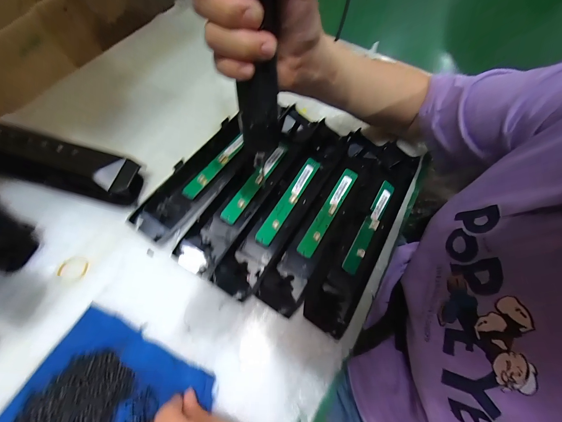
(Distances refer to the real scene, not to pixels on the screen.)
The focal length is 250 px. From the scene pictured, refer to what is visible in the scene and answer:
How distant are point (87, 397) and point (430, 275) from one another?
349 millimetres

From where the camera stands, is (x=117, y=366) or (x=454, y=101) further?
(x=454, y=101)

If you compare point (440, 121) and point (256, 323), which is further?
point (440, 121)

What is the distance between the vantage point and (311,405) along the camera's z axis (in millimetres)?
245

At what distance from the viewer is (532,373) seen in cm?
16.6

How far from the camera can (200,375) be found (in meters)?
0.244

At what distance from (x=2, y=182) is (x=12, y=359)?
22.1 centimetres

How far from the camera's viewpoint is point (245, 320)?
26.8 cm

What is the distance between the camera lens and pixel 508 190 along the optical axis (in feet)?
0.722

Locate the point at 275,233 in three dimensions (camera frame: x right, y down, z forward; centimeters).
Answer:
(-0.7, 2.8, 30.7)

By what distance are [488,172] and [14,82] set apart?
118.5 centimetres

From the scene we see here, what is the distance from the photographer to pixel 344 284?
28.4 cm

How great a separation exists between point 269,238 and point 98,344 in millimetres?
201

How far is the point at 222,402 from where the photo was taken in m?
0.235

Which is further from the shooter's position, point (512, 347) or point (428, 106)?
point (428, 106)

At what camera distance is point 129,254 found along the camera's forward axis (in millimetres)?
292

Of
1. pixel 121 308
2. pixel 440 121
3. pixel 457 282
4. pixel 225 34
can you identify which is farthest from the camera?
pixel 440 121

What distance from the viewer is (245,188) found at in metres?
0.325

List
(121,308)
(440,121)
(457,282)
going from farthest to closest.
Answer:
1. (440,121)
2. (121,308)
3. (457,282)

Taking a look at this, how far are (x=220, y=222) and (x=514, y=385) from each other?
0.297m

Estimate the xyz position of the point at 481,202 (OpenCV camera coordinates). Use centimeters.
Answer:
(19.3, -0.8, 24.2)

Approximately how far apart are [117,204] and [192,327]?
0.576 feet

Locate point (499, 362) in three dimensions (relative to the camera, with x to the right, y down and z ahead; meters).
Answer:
(0.159, 0.111, 0.183)
